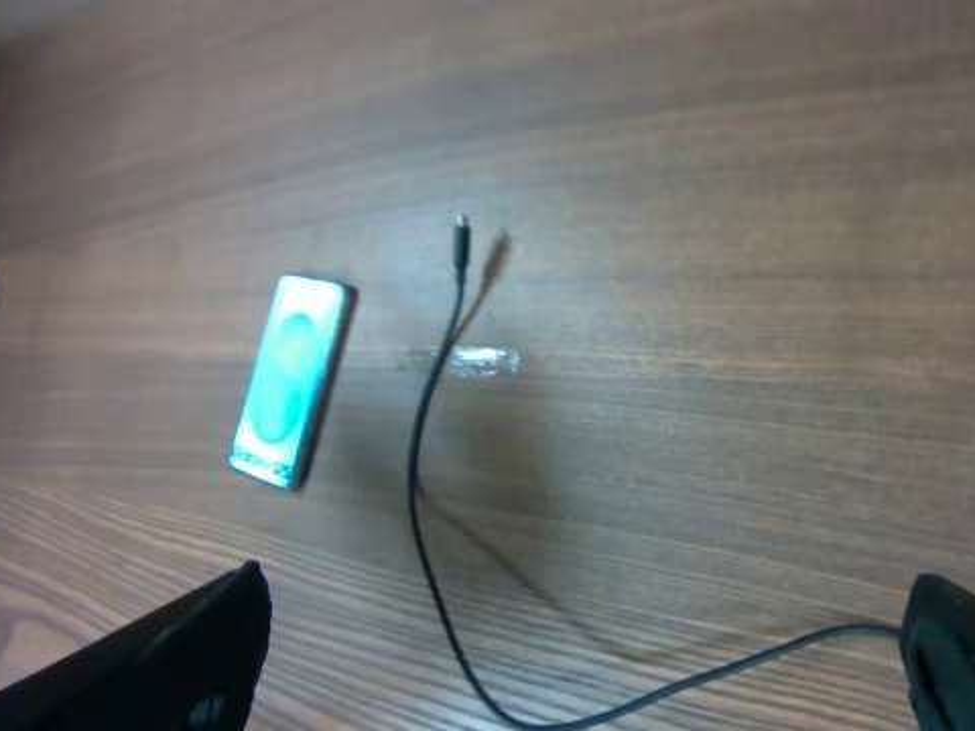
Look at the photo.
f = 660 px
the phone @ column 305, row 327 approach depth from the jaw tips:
35.2 centimeters.
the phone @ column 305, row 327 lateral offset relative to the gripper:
Left 19.8 centimeters.
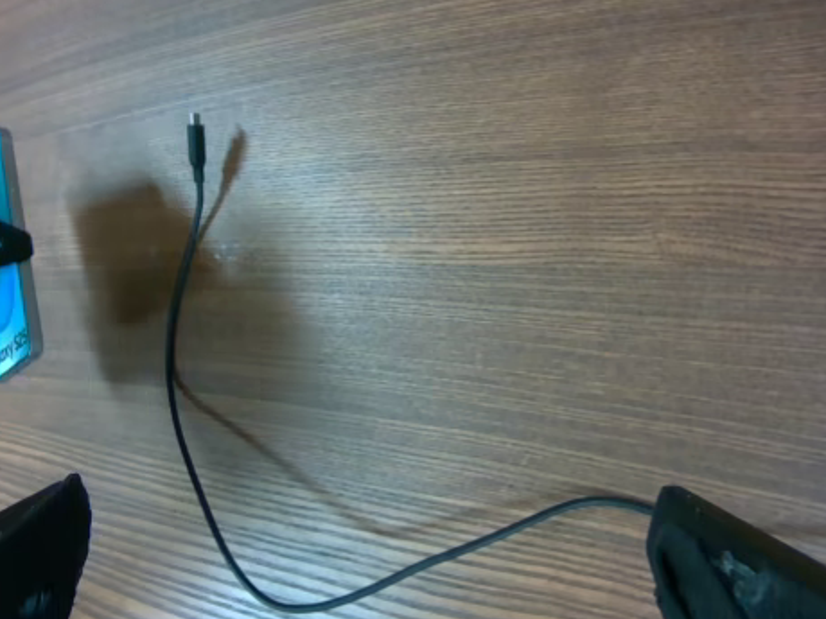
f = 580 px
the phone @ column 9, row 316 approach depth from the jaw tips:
22.0 centimeters.
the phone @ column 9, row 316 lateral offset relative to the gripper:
Left 20.5 centimeters.
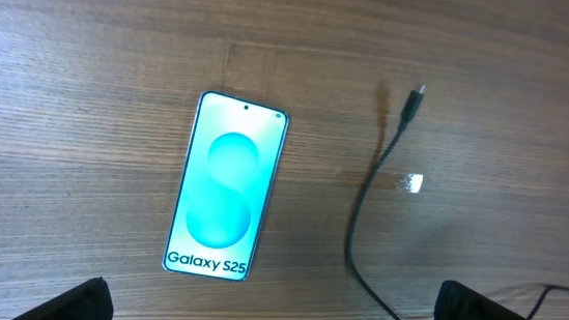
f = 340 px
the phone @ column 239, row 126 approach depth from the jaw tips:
17.9 centimeters.
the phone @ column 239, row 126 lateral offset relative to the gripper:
Left 2.9 centimeters.
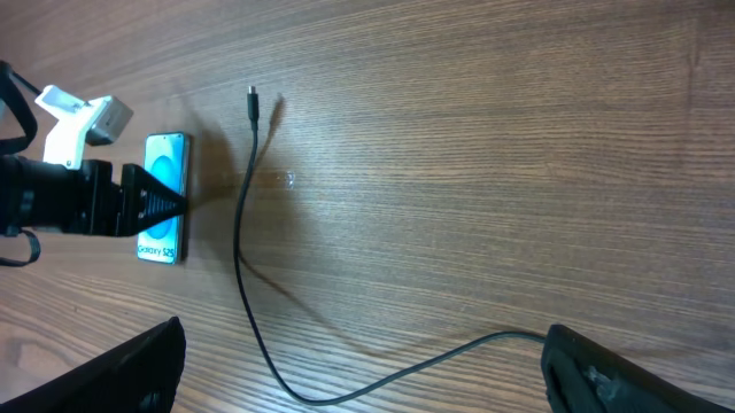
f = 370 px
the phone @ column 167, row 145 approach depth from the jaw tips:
32.9 centimeters.
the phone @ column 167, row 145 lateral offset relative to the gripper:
Left 22.1 centimeters.
